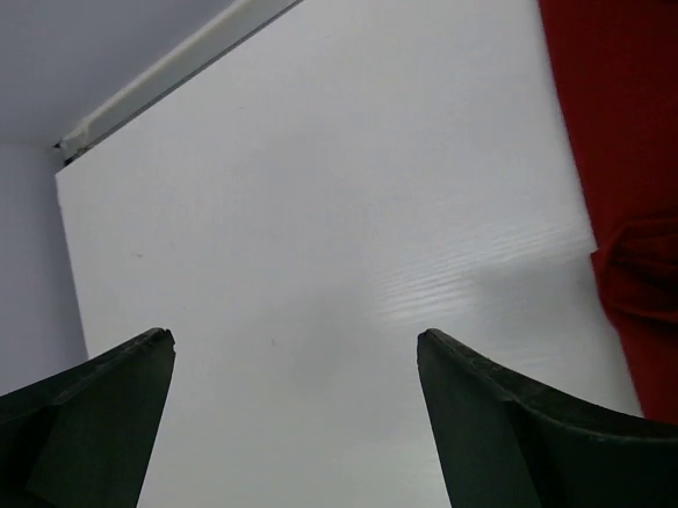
If the end effector travels 350 mm straight along where it's pointed, does it stop short of the red cloth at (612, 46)? (yes/no)
no
What left-right shift would put the TCP in line with the red cloth, in mm? No need to be exact.
155 mm right
